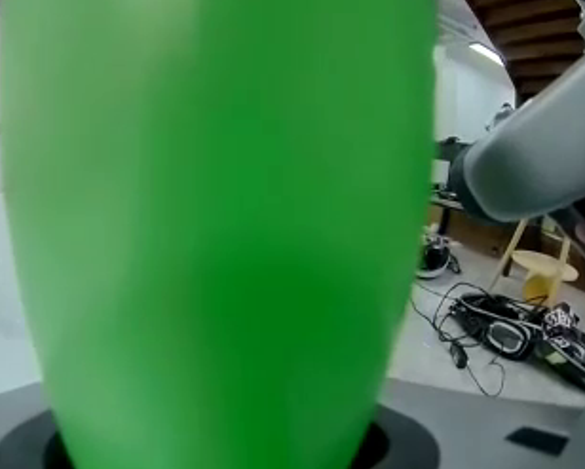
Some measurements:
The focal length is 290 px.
Which is more close to camera, the surface at x=435, y=262 or the surface at x=18, y=373? the surface at x=18, y=373
Need the closer of the surface at x=473, y=236 and the surface at x=449, y=342 to the camera. the surface at x=449, y=342
What's the range from the camera to the surface at x=420, y=304? approximately 4.8 feet
Between the surface at x=18, y=373 and the surface at x=435, y=262, how far is it? approximately 6.7 feet
Quick check: how far is the surface at x=420, y=304 from the surface at x=466, y=304? approximately 0.8 feet
